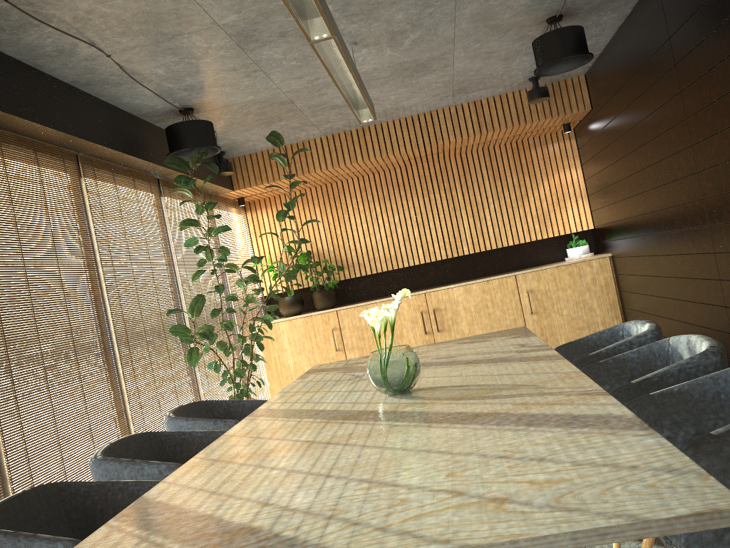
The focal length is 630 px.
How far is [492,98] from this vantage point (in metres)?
7.88

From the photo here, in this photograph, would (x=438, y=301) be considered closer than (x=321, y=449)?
No

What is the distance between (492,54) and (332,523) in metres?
5.50

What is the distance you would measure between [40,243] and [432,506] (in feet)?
12.7

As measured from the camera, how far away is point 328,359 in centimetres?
873

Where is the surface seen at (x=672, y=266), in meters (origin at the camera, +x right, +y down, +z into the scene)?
(2.95, -0.07, 6.07)

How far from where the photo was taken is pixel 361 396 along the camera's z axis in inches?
139

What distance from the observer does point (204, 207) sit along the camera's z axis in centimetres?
623

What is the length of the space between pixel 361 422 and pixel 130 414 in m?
3.08

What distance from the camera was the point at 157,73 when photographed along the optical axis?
501 centimetres

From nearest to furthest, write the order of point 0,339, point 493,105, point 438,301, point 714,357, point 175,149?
point 714,357, point 0,339, point 175,149, point 493,105, point 438,301

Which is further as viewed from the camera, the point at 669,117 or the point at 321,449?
the point at 669,117

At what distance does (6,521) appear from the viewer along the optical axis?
2.66 meters

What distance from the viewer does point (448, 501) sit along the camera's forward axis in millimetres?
1700

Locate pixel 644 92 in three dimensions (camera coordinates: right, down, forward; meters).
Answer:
(2.60, -1.69, 5.90)

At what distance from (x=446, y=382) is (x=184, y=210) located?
4700mm

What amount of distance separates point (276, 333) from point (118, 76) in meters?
4.62

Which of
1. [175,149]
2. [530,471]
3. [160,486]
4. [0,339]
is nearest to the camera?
[530,471]

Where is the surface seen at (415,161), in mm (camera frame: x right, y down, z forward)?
(713, -1592, 8965)

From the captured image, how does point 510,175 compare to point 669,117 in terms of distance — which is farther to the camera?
point 510,175

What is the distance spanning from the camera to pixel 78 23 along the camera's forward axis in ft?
13.0

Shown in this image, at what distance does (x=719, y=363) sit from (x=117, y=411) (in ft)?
13.9

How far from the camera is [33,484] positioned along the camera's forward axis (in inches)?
156
